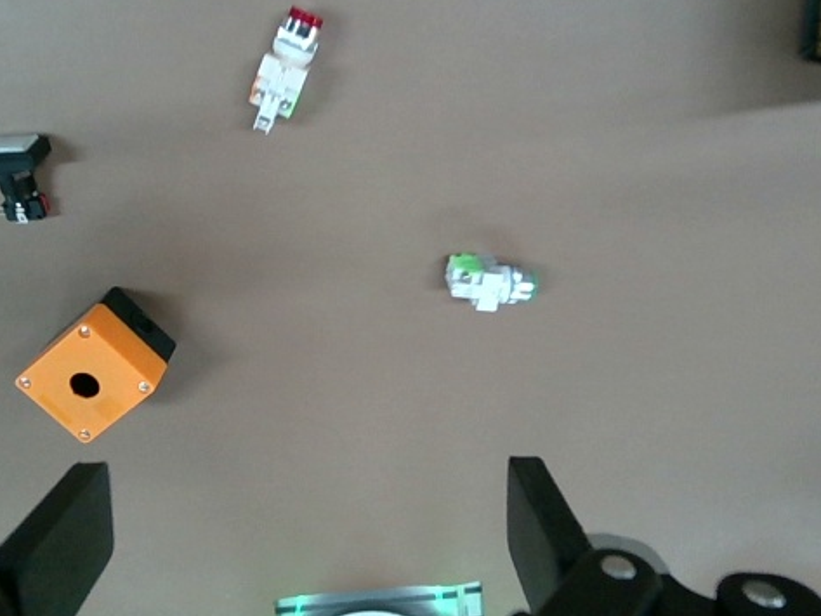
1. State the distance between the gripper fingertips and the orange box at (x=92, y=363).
about 35.8 cm
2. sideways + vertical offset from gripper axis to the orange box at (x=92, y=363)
left by 17.6 cm, down by 6.5 cm
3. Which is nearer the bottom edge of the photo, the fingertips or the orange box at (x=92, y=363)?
the fingertips
